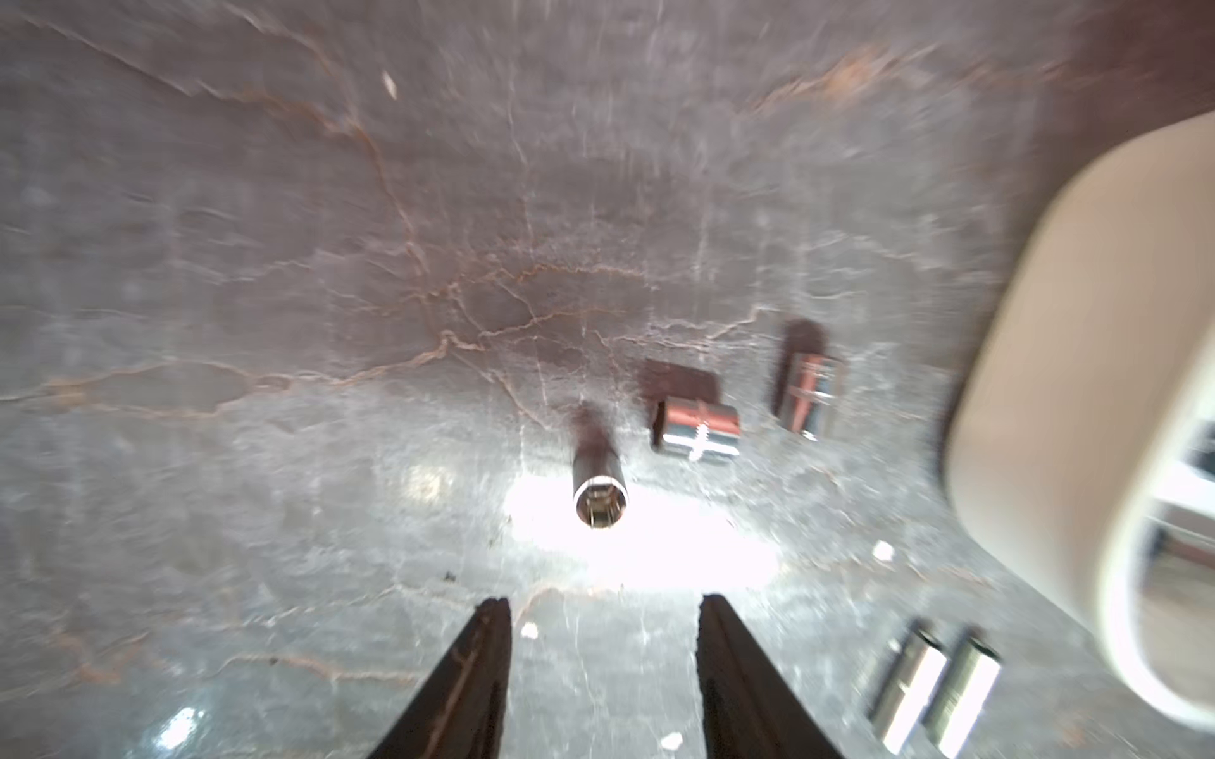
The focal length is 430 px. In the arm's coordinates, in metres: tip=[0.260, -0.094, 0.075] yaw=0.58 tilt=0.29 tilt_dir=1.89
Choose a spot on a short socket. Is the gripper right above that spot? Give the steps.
Short socket: pixel (601, 496)
Spot straight below the gripper: (593, 520)
Offset right in the image ≈ 0.003 m
Offset up in the image ≈ 0.006 m
Image right, in the arm's axes = (cos(yaw), sin(yaw)) = (cos(0.58), sin(0.58)) = (0.836, 0.548)
Image up, in the arm's axes = (-sin(yaw), cos(yaw)) = (-0.548, 0.836)
Move = offset right × image right + offset up × image up = 0.003 × (0.836, 0.548) + 0.006 × (-0.548, 0.836) = (-0.001, 0.007) m
Target = tip + move = (0.260, -0.094) + (-0.001, 0.007) = (0.259, -0.087) m
Length of the move = √((-0.001)² + 0.007²) = 0.007 m
Lined up (within 0.02 m)? 0.007 < 0.02, so yes
